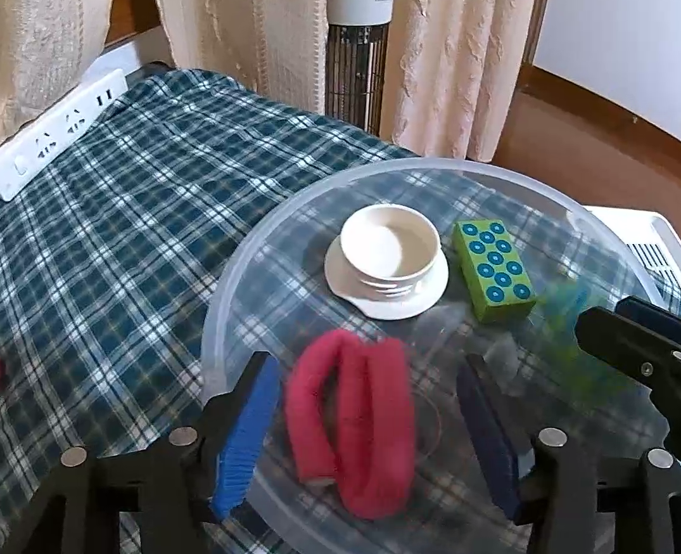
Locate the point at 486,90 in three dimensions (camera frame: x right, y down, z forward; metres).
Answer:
(0.496, -0.638, 1.160)

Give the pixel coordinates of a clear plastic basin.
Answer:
[237, 285]

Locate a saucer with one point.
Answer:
[398, 308]

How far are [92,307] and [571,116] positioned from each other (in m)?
2.47

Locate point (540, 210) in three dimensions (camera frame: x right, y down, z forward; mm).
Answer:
(125, -41, 219)

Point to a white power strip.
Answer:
(54, 133)

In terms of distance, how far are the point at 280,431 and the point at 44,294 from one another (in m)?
0.18

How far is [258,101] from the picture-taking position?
13.29 inches

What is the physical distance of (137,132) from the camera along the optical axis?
0.998ft

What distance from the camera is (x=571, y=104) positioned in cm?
195.7

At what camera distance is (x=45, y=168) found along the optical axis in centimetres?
29.2

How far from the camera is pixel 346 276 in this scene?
192 mm

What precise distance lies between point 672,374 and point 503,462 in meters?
0.07

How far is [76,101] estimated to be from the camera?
11.74 inches

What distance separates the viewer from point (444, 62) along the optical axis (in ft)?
3.02

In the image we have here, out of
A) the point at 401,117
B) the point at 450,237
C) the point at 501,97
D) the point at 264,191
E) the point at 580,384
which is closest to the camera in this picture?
the point at 580,384

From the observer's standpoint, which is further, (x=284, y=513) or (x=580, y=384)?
(x=580, y=384)

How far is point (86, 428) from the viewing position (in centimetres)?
15.3

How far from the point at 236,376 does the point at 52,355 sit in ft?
0.41

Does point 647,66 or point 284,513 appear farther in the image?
point 647,66
